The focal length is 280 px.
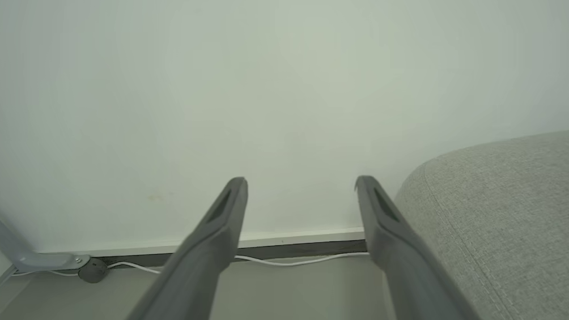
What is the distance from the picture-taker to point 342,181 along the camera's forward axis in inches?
19.39

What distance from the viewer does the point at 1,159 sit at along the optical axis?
20.57 inches

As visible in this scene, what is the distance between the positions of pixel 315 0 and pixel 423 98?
20.6 cm

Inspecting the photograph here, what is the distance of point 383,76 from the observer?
398mm

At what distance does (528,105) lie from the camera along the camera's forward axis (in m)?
0.397

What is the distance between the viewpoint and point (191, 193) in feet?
1.747

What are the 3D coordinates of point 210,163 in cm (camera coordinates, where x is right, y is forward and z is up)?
(-12.9, 49.6, -0.7)

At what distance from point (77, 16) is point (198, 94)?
0.192 m

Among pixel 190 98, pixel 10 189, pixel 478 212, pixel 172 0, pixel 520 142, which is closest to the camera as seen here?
pixel 478 212

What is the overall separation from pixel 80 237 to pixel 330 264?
540 millimetres

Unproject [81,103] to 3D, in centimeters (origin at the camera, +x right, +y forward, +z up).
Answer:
(-32.8, 45.7, 9.2)

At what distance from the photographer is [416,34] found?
36.6cm

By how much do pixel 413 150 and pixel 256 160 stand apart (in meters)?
0.262

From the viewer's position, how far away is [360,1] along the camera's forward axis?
35.3 centimetres

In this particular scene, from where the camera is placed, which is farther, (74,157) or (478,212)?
(74,157)

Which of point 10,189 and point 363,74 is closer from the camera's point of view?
point 363,74

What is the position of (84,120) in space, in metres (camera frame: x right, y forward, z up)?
(-0.335, 0.473, 0.066)

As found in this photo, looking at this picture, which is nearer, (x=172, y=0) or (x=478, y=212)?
(x=478, y=212)

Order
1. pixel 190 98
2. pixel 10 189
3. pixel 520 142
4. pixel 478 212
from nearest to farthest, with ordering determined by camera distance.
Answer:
pixel 478 212 → pixel 520 142 → pixel 190 98 → pixel 10 189

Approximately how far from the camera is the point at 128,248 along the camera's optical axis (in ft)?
1.996

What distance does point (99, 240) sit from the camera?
0.614 metres

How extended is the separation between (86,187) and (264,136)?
368mm

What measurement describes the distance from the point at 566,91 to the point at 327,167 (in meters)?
0.365
